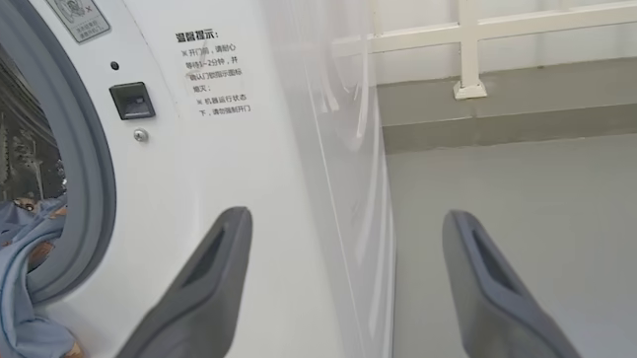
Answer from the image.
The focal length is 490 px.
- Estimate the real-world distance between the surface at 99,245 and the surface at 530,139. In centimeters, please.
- Looks like 89.7 cm.
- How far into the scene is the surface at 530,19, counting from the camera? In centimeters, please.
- Approximately 92.5 cm.
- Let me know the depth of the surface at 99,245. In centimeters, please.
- Somewhere near 35.1 cm.
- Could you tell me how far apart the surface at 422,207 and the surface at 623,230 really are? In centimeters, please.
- It's about 32.8 cm.
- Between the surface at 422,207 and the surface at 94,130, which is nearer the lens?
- The surface at 94,130 is nearer.
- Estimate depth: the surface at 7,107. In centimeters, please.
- Roughly 63.2 cm.
